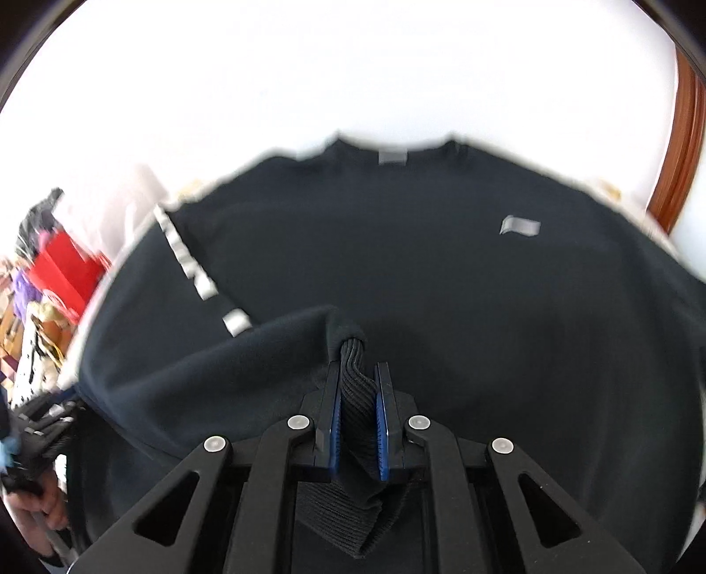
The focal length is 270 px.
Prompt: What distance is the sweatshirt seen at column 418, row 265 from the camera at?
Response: Looking through the camera, the sweatshirt seen at column 418, row 265 is about 0.228 m away.

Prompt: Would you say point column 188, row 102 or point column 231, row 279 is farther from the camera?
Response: Measured from the camera, the farther of point column 188, row 102 and point column 231, row 279 is point column 188, row 102.

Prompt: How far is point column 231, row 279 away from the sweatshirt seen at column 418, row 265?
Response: Between point column 231, row 279 and the sweatshirt seen at column 418, row 265, the distance is 0.176 m.

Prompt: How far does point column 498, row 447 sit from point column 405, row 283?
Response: The actual distance between point column 405, row 283 and point column 498, row 447 is close to 0.166 m.

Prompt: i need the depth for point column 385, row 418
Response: In this image, the depth of point column 385, row 418 is roughly 0.080 m.

